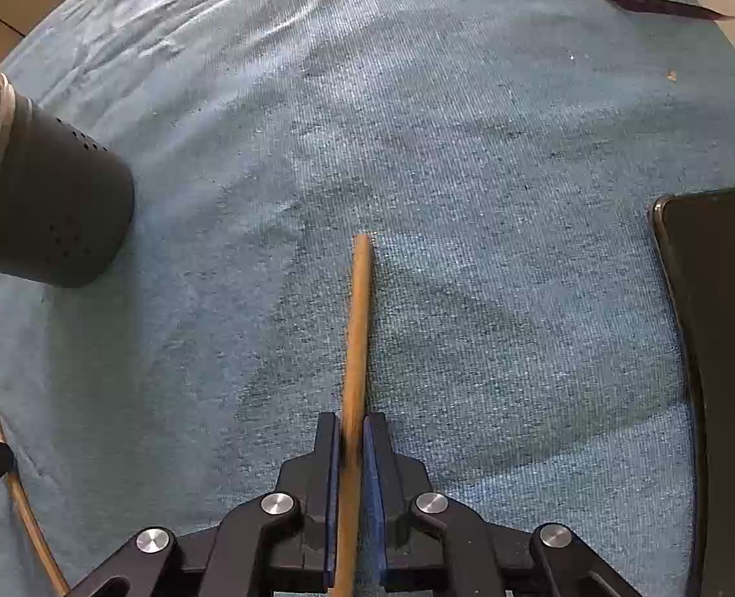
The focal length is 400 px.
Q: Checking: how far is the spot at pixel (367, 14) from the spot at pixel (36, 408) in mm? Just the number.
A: 268
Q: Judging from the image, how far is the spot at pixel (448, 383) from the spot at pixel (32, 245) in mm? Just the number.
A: 165
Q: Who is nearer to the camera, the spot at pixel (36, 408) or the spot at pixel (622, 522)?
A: spot at pixel (622, 522)
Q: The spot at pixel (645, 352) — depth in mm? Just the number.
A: 109
